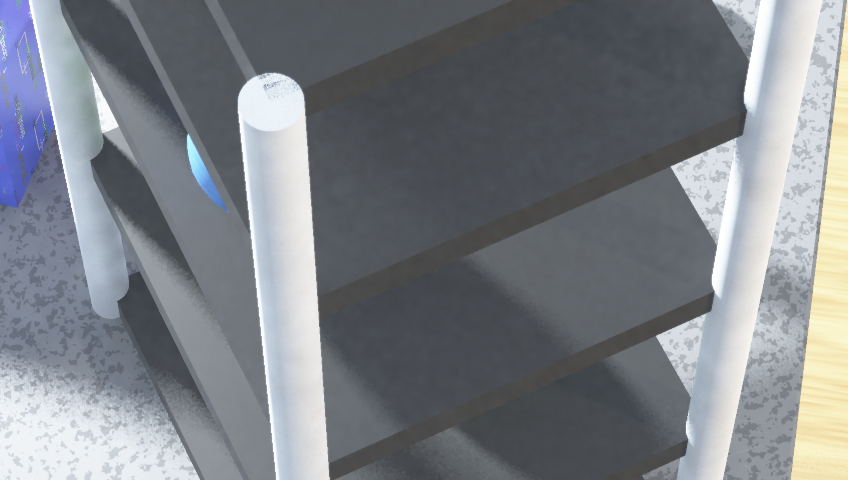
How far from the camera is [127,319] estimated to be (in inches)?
62.87

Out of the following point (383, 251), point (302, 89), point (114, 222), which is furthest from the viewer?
point (114, 222)

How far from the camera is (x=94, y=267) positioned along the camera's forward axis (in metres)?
1.568

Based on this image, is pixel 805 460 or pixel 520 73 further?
pixel 805 460

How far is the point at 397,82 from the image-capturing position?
1.160m

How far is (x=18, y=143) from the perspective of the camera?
161.0cm

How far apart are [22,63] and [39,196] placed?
0.093m

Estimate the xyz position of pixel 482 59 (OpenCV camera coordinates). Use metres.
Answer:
(0.020, -0.063, 1.165)

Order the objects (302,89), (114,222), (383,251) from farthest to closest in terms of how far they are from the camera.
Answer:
(114,222) → (383,251) → (302,89)

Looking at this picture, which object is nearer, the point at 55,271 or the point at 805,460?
the point at 55,271

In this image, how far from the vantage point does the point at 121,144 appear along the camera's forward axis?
1476 mm

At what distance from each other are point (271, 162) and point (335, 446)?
10.60 inches

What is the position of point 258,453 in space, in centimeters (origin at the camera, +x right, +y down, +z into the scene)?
(-7.0, 9.0, 141.0)

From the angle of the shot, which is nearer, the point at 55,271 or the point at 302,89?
the point at 302,89

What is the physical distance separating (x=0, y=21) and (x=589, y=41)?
43.4 cm

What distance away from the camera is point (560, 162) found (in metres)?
1.146

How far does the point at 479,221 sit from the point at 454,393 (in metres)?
0.144

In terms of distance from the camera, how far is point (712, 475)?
1.436 meters

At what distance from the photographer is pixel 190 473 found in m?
1.581

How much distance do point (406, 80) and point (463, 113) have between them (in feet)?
0.077

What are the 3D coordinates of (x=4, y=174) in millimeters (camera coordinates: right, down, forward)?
(-202, -31, 1613)

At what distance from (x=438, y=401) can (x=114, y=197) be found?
0.844 feet

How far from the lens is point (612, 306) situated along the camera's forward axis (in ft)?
4.204
